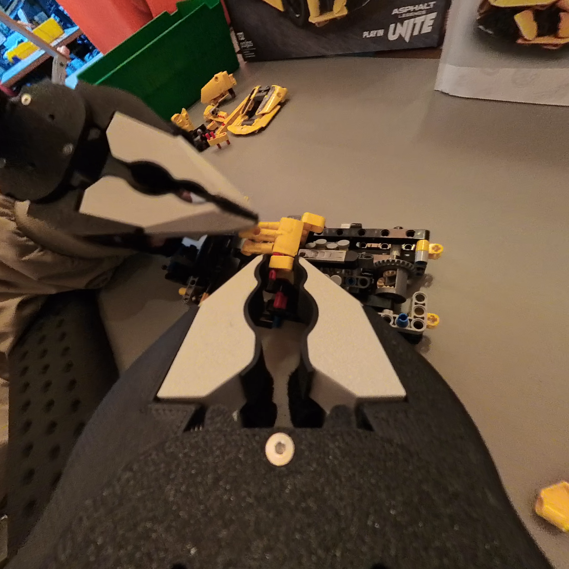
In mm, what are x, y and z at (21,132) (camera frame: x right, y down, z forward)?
(-154, -89, 140)

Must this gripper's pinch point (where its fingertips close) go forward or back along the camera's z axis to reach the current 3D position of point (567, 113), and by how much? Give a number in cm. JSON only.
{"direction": "forward", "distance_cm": 4.6}

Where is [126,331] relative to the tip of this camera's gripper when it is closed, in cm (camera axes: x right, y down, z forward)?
(-16.1, 6.4, 9.3)

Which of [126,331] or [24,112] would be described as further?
[126,331]

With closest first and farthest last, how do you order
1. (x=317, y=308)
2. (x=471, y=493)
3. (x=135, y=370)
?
(x=471, y=493)
(x=135, y=370)
(x=317, y=308)

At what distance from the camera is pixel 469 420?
5.8 centimetres

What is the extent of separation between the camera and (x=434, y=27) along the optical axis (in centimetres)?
28.5

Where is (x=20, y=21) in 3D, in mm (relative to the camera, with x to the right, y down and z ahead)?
(-2733, -2727, 2472)

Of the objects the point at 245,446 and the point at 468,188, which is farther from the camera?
the point at 468,188

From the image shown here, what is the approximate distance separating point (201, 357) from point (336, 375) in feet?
0.136

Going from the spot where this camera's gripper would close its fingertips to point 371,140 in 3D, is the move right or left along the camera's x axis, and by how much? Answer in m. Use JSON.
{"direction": "right", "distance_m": 0.096}

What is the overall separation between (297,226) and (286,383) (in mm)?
108

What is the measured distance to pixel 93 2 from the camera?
1.799ft

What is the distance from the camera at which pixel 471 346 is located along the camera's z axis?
0.144 metres

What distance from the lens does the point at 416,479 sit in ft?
0.148

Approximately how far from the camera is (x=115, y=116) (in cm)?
14.1

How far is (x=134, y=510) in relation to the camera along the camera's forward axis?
4.2 cm

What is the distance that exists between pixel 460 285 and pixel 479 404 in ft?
0.240

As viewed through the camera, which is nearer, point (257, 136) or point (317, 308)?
point (317, 308)

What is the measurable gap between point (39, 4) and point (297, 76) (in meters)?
3.907

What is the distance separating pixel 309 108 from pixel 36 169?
32.2 cm

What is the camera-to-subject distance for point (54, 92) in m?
0.140

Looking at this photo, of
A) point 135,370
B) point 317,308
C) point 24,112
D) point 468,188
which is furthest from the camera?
point 468,188

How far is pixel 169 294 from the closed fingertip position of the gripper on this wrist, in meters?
0.156

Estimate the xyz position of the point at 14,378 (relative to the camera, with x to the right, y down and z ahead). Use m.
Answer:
(-0.266, 0.093, 0.234)

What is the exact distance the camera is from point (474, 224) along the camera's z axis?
17.9 centimetres

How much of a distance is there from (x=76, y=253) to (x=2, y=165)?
0.413ft
